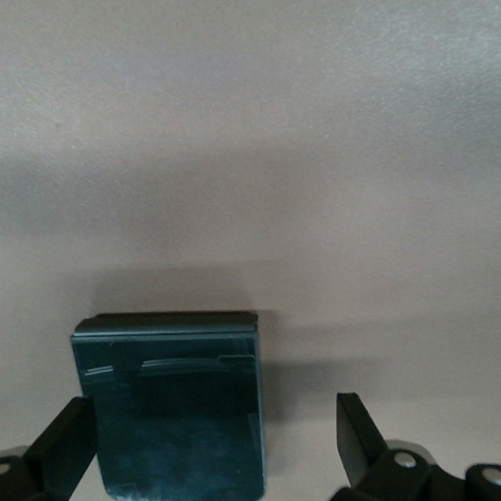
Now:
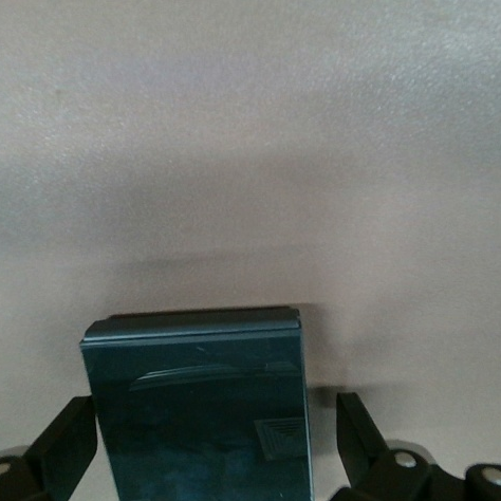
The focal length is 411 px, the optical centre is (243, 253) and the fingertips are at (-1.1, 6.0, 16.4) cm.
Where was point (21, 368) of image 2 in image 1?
[18, 356]
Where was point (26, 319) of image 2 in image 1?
[24, 314]
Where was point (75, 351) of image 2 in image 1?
[66, 344]
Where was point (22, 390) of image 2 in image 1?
[19, 376]
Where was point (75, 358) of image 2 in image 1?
[66, 350]
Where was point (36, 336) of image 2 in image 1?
[32, 329]
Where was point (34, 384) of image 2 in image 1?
[29, 370]
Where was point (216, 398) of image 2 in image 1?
[184, 385]
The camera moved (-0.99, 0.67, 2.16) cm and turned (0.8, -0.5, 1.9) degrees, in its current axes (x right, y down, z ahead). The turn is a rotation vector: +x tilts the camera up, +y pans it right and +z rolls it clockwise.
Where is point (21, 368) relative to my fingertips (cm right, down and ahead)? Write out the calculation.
In image 1: (18, 356)
Lens distortion: small
Corrected for the turn = (18, 356) rotated by (-0.8, 0.5, -1.9) degrees = (25, 369)
Parallax in x = 25 - 21 = 4 px, too small to triangulate
Estimated depth ≈ 15.0 cm
Right of the camera = (x - centre x) × depth / focal length = (21 - 243) × 15.0 / 411 = -8.1 cm
Down from the camera = (y - centre y) × depth / focal length = (368 - 253) × 15.0 / 411 = 4.2 cm
From the fingertips = (right, down, depth) - fingertips = (-8.1, 4.2, 15.0) - (-1.1, 6.0, 16.4) = (-7.0, -1.8, -1.4) cm
Would closing now pinch that exact spot? no
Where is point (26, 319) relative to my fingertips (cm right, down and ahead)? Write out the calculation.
In image 1: (24, 314)
Lens distortion: small
Corrected for the turn = (24, 314) rotated by (-0.8, 0.5, -1.9) degrees = (30, 327)
Parallax in y = 327 - 319 = 8 px, too small to triangulate
Estimated depth ≈ 14.5 cm
Right of the camera = (x - centre x) × depth / focal length = (26 - 243) × 14.5 / 411 = -7.7 cm
Down from the camera = (y - centre y) × depth / focal length = (319 - 253) × 14.5 / 411 = 2.3 cm
From the fingertips = (right, down, depth) - fingertips = (-7.7, 2.3, 14.5) - (-1.1, 6.0, 16.4) = (-6.6, -3.7, -1.9) cm
Would closing now pinch that exact spot? no
